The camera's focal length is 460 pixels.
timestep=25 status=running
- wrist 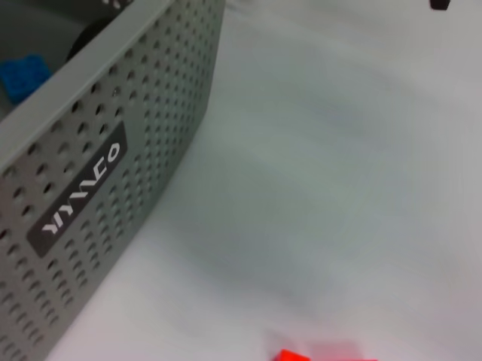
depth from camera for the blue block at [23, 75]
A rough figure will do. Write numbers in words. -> Thirty-two centimetres
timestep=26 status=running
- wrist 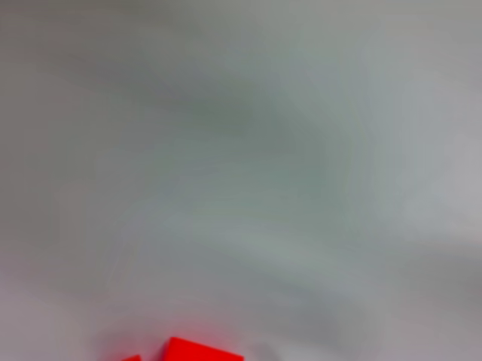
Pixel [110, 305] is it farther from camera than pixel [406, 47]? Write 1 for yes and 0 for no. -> 0
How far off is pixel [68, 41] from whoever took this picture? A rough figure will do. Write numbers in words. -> Twenty-five centimetres
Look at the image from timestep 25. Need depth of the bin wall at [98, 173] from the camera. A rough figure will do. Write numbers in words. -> Eighteen centimetres
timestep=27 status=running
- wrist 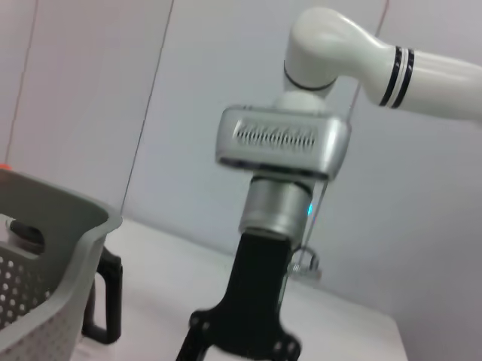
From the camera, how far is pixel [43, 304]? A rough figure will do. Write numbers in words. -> Twenty-six centimetres
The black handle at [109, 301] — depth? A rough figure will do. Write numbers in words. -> Forty-eight centimetres
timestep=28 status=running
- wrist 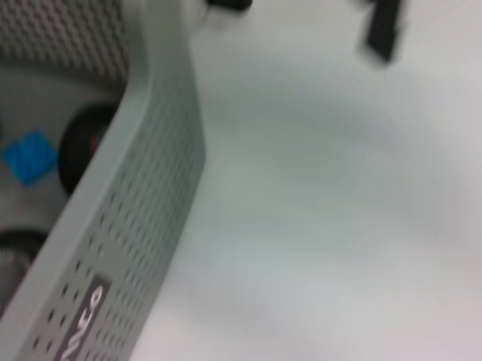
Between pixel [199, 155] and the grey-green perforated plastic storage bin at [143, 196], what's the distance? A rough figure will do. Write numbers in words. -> Nine centimetres
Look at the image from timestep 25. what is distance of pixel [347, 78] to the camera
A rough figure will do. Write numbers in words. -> Thirty-nine centimetres
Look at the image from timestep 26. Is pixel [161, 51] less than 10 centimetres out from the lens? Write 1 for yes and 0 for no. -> 0
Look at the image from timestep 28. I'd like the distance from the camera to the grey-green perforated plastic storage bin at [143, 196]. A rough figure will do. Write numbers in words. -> Twenty-two centimetres
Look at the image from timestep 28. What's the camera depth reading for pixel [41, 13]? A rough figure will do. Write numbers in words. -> Thirty-one centimetres
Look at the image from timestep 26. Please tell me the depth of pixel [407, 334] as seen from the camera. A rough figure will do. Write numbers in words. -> Twenty-three centimetres
